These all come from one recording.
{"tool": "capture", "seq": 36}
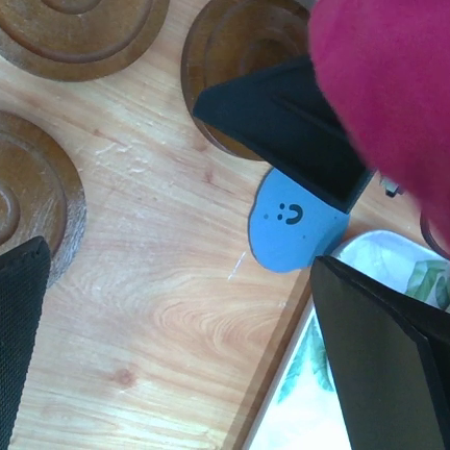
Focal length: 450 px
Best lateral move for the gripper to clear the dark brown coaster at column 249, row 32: left.
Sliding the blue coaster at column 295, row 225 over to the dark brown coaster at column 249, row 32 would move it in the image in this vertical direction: up.
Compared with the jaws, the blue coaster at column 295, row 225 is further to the right in the image.
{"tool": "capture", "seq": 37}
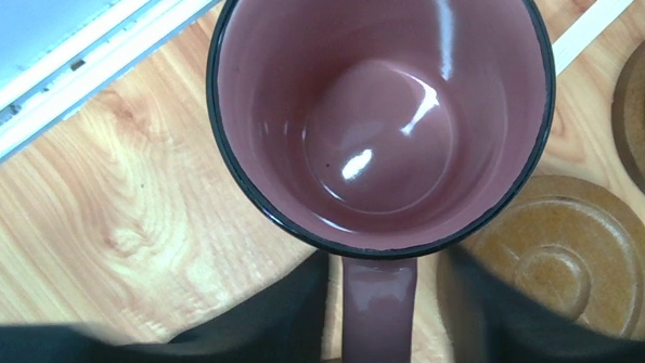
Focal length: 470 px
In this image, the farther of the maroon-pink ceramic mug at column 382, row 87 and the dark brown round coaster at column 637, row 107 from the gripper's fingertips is the dark brown round coaster.
